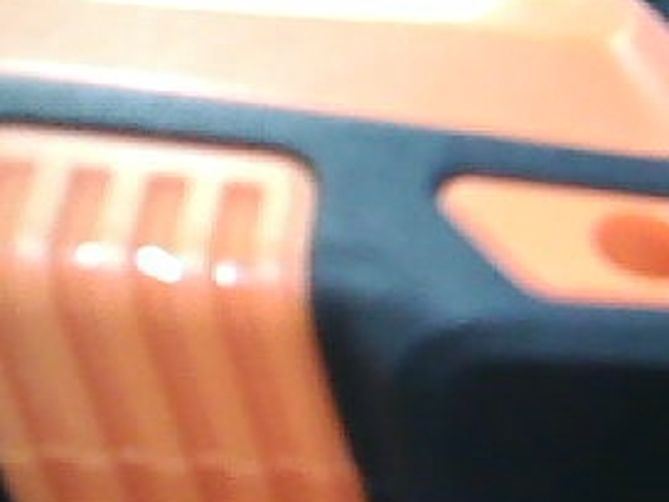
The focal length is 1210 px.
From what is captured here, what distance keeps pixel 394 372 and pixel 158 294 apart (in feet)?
0.043

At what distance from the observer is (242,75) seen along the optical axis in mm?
76

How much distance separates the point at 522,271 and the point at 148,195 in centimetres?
2.1

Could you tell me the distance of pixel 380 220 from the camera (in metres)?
0.066

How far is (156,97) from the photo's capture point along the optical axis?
75 mm

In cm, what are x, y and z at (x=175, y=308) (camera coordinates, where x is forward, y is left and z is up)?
(6.4, 0.8, -0.3)

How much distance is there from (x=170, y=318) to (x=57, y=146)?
0.046 feet

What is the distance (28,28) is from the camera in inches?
3.11

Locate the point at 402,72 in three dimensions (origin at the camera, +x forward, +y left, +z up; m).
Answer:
(0.075, -0.004, 0.011)

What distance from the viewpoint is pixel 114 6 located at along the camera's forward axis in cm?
8.1

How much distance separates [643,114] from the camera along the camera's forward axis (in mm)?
72

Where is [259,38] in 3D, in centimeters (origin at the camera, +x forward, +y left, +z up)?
(7.8, 0.5, 1.3)

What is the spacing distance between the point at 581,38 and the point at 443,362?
28 mm

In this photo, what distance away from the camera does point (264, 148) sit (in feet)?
0.237

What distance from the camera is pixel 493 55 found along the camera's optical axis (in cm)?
7.6

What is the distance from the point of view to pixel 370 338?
61 mm

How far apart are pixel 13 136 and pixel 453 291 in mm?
28
